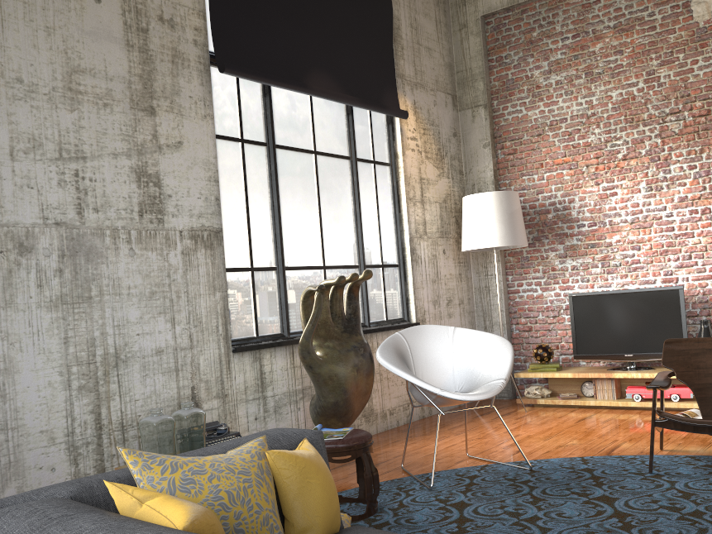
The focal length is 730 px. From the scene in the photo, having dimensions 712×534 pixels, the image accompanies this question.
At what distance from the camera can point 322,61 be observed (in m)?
6.61

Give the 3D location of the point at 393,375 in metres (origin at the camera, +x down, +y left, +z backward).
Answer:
(1.05, -0.36, -7.07)

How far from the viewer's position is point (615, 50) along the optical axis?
754 centimetres

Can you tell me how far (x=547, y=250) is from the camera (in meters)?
8.01

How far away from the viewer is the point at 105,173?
4777 mm

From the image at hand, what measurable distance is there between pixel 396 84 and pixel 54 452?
4.88 metres

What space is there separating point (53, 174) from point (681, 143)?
572 cm

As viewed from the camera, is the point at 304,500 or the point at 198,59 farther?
the point at 198,59

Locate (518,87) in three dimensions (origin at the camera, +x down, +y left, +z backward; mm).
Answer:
(-2002, -1806, -8201)

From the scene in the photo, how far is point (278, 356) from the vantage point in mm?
5864

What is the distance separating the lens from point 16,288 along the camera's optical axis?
4.24 metres

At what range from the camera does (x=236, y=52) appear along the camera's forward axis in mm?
5791

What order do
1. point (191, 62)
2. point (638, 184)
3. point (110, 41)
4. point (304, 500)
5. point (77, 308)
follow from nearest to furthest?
1. point (304, 500)
2. point (77, 308)
3. point (110, 41)
4. point (191, 62)
5. point (638, 184)

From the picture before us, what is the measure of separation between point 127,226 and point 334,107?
2.71 metres

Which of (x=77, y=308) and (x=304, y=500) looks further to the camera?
(x=77, y=308)

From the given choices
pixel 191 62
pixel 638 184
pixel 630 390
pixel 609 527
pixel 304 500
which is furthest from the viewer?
pixel 638 184

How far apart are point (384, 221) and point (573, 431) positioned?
8.83ft

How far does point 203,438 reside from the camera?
178 inches

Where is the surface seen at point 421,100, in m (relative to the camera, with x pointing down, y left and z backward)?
(-1.79, -0.70, -7.93)

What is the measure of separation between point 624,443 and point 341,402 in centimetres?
220

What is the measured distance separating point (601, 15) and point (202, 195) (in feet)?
15.7

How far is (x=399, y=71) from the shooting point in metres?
7.63

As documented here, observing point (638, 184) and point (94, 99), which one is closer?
point (94, 99)
